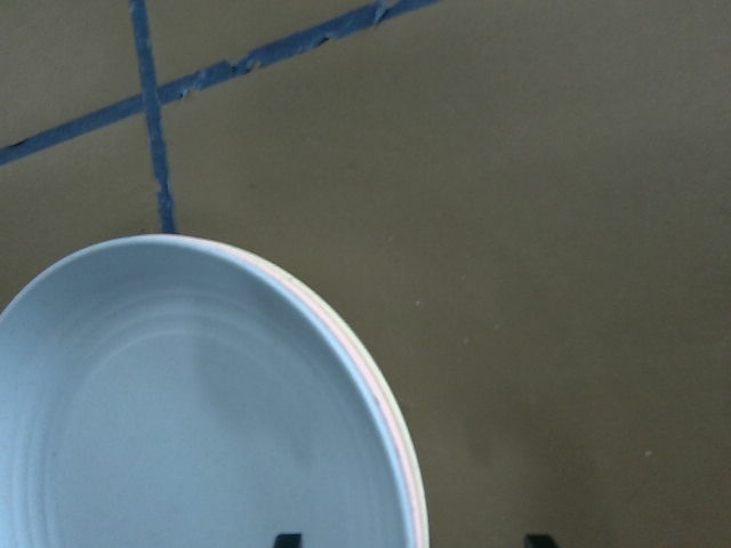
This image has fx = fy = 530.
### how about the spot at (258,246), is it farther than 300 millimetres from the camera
No.

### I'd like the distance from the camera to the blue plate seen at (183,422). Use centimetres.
Roughly 23.0 centimetres from the viewpoint.

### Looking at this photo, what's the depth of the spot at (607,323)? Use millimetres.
Its depth is about 210 millimetres.

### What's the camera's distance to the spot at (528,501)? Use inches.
The camera is 8.6 inches from the spot at (528,501).

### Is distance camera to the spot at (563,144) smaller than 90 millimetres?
No.

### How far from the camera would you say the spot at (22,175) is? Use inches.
Looks like 12.0 inches.

